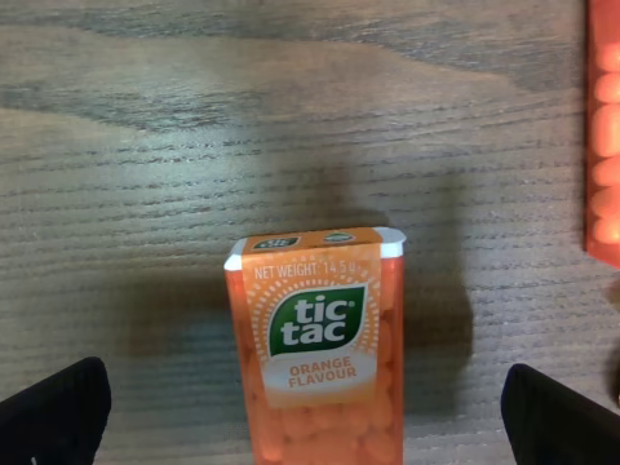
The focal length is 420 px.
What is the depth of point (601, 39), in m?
0.091
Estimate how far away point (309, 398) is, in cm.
9.6
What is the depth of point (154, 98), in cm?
9.5
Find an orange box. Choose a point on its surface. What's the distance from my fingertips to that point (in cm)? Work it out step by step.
Where the fingertips would meet: at (298, 388), depth ≈ 9.6 cm
Orange box: at (315, 282), depth ≈ 8.9 cm
Ahead = object depth − fingertip depth = 8.9 − 9.6 = -0.7 cm
Right of the fingertips ≈ 0.4 cm
Down from the fingertips ≈ -2.5 cm
Total distance = √(ahead² + right² + down²) = √((-0.7)² + 0.4² + (-2.5)²) = 2.6 cm
